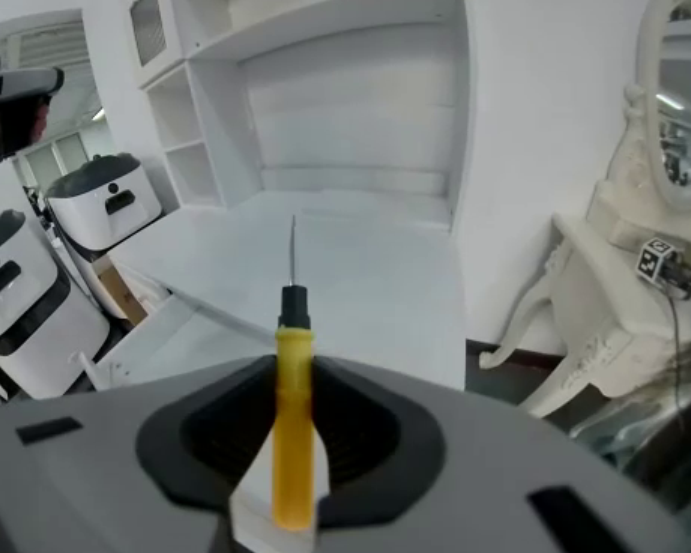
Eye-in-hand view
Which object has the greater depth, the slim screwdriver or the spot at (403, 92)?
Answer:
The spot at (403, 92)
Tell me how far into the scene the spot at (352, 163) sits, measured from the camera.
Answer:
Around 71.9 cm
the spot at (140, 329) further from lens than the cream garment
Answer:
I can't answer that: there isn't a cream garment in the photo.
